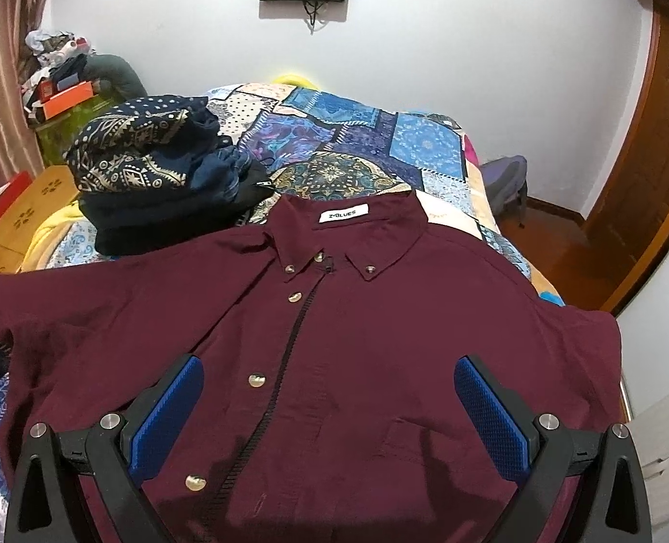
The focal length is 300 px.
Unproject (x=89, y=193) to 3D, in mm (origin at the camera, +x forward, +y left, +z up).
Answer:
(288, 325, 106)

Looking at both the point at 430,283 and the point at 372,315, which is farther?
the point at 430,283

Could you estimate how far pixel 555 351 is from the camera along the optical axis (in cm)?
24.1

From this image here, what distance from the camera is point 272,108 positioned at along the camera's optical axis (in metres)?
0.645

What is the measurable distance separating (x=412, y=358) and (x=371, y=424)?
0.213ft

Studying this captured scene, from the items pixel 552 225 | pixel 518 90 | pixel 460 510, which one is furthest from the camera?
pixel 552 225

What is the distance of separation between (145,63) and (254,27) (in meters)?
0.646

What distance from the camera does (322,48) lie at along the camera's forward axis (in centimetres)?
112.9

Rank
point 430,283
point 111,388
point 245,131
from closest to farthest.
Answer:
1. point 111,388
2. point 430,283
3. point 245,131

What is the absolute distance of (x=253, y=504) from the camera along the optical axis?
11.3 cm

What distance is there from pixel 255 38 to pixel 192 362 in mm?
1554

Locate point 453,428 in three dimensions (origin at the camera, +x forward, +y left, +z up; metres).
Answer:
(0.155, -0.074, -0.096)

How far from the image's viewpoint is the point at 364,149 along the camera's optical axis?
2.058 ft

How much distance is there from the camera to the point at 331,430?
160 mm

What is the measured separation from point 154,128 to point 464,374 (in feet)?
1.275

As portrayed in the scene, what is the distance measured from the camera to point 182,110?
291 millimetres

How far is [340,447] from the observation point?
0.147 metres

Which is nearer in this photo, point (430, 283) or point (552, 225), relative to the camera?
point (430, 283)

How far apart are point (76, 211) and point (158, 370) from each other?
41.7cm

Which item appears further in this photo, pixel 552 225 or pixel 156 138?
pixel 552 225

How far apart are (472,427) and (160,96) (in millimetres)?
622

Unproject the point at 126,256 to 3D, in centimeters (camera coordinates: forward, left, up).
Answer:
(38.9, 32.9, 2.6)

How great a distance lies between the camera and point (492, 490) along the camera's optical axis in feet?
0.397
